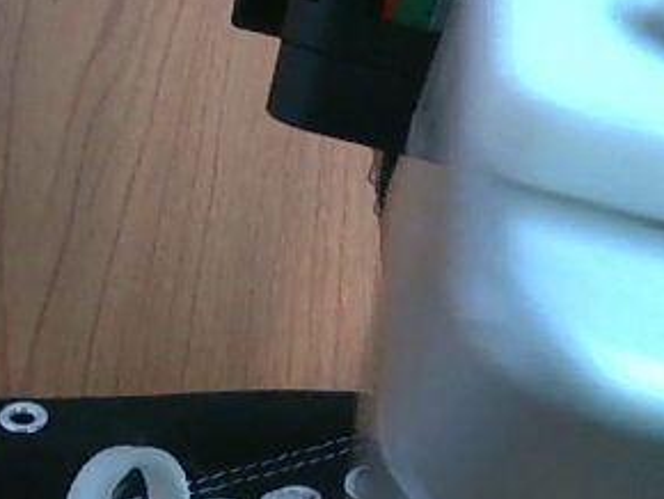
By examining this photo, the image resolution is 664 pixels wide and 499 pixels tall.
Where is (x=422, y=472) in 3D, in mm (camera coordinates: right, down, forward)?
(5, 11, 46)

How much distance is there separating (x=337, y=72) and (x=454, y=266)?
0.059 metres

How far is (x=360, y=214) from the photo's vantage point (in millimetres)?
255

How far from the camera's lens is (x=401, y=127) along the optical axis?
0.329ft

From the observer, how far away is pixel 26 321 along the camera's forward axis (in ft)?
0.700

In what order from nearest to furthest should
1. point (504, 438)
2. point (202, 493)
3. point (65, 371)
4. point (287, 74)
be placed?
point (504, 438) → point (287, 74) → point (202, 493) → point (65, 371)

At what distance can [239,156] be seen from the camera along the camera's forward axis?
10.05 inches

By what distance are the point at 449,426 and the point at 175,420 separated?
0.458ft

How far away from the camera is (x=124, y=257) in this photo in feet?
0.751

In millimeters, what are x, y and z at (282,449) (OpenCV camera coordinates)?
(-10, 40, 176)

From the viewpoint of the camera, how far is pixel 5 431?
6.34 inches

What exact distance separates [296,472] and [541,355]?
0.138 meters

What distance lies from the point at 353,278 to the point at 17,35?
12.1cm

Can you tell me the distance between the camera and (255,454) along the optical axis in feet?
0.571

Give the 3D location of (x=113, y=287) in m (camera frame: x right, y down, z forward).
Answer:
(-0.055, 0.010, 0.224)

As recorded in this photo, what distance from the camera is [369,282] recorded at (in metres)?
0.243

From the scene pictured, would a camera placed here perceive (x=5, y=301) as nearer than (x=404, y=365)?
No

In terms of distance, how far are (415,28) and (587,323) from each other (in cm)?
6.4

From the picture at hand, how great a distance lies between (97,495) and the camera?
12.4cm

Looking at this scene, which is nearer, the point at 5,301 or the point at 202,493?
the point at 202,493

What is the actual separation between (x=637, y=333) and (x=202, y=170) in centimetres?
21.8

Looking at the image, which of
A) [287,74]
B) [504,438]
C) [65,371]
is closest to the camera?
[504,438]

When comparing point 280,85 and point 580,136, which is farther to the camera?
point 280,85
